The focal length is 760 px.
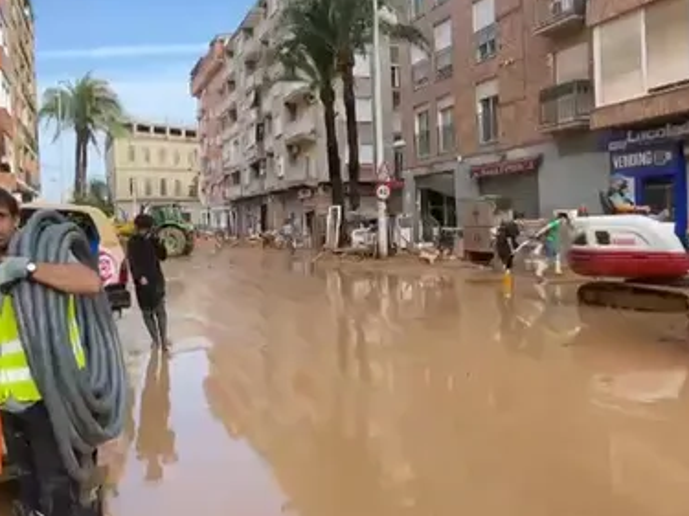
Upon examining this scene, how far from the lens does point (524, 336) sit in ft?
33.7

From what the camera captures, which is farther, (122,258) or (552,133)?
(552,133)

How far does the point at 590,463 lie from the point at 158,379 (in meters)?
4.67

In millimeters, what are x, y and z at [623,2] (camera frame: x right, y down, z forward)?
(7635, -7024, 21334)

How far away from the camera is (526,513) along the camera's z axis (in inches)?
165

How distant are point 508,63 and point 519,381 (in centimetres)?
2255

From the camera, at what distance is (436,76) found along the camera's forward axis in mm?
33528

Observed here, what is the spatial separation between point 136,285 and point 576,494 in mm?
6263

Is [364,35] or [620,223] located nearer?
[620,223]

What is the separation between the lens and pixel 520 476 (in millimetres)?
4780

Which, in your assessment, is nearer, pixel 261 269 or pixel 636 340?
pixel 636 340

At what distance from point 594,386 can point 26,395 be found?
5.59m

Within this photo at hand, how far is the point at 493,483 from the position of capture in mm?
4645

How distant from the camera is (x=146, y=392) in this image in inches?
295

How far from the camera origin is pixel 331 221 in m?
31.3

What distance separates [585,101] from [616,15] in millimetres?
3078

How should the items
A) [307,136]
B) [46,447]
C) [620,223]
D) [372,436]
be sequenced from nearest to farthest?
[46,447] → [372,436] → [620,223] → [307,136]

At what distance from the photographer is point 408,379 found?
25.3ft

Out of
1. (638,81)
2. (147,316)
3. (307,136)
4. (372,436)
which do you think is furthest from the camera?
(307,136)

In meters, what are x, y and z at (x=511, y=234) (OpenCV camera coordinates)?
(4.18, -0.61, 19.55)

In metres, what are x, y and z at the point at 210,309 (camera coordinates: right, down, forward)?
(-2.49, 0.95, 13.99)

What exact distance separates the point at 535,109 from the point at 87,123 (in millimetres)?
33011

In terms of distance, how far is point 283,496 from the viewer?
14.8ft
